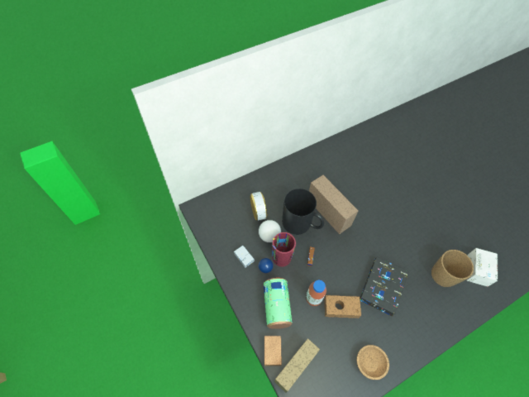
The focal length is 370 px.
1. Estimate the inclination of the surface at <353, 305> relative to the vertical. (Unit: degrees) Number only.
89
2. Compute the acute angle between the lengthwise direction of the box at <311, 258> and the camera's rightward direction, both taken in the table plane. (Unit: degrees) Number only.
79
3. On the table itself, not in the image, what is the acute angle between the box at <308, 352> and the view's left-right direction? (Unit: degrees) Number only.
48
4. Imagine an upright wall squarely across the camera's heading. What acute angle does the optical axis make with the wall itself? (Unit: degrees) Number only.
31
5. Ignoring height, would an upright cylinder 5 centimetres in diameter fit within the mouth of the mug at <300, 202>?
Yes
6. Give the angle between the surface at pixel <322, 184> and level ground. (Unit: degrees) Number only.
0
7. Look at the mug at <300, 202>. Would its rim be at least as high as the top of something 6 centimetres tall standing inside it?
Yes
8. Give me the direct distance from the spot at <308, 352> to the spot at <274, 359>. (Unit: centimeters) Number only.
9
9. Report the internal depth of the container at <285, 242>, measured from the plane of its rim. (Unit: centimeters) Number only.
10
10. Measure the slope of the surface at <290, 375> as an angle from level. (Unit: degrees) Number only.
0
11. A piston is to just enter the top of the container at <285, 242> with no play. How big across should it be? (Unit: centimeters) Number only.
6
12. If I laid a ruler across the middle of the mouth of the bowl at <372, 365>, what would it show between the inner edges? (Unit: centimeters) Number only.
7
